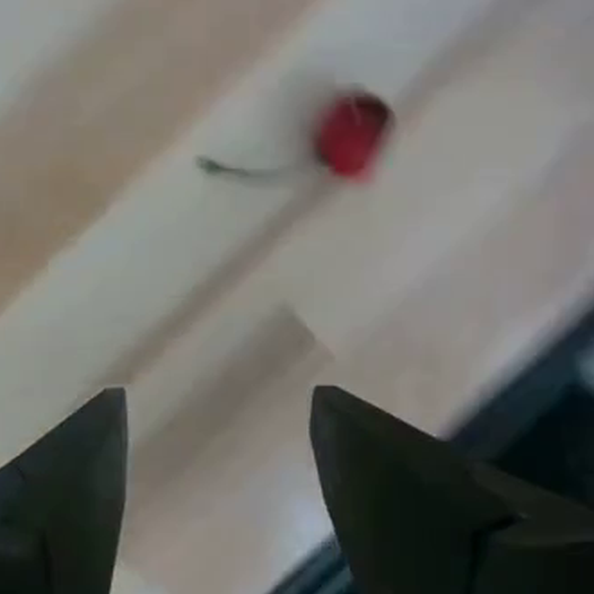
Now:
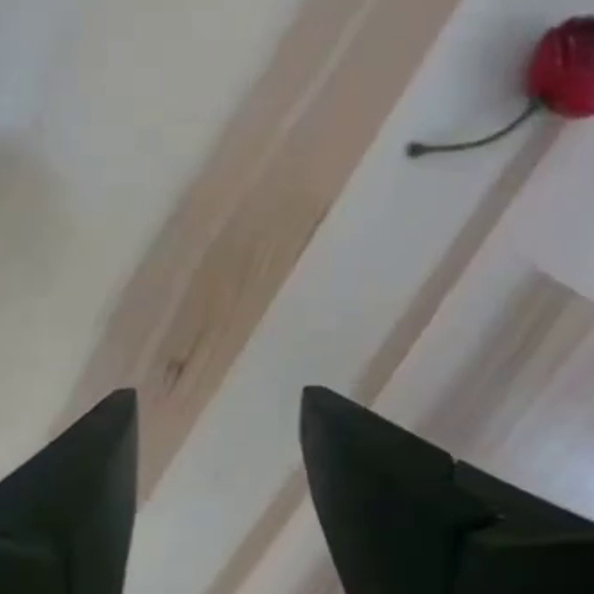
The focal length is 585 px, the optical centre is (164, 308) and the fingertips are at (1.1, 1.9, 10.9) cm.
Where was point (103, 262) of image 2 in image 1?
out of view
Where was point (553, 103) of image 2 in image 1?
[327, 161]
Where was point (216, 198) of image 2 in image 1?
[2, 154]
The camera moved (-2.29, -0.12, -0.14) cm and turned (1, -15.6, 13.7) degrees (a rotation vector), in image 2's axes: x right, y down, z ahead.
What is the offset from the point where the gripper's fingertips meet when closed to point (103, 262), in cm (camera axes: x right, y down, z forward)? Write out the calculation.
Same point in image 1: out of view, so can't triangulate
Depth by eye ≈ 16.9 cm
Right of the camera = (x - centre x) * depth / focal length = (103 - 164) * 16.9 / 585 = -1.8 cm
Down from the camera = (y - centre y) * depth / focal length = (262 - 308) * 16.9 / 585 = -1.3 cm
From the fingertips = (right, down, depth) - fingertips = (-1.8, -1.3, 16.9) - (1.1, 1.9, 10.9) = (-2.9, -3.2, 6.0) cm
If I closed now, would that point be between the fingertips? no
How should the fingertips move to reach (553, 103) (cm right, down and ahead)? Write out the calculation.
Same point in image 1: (327, 161)
Lens distortion: small
Without the rotation = (327, 161) rotated by (-1, 15.6, -13.7) degrees = (469, 97)
Shift in x = 469 - 553 = -84 px
Pixels from centre = 469 - 164 = 305 px
Depth = (focal length * move right - pixels from centre * move ahead) / shift = (585 * (-2.29) - 305 * (-0.14)) / (-84) = (-1339.65 - (-42.7)) / (-84) = -1296.95 / (-84) = 15.4 cm
Right of the camera ≈ 10.4 cm
Down from the camera ≈ -5.5 cm
From the fingertips = (right, down, depth) - fingertips = (10.4, -5.5, 15.4) - (1.1, 1.9, 10.9) = (9.3, -7.4, 4.5) cm
If I closed now, would that point be between the fingertips? no
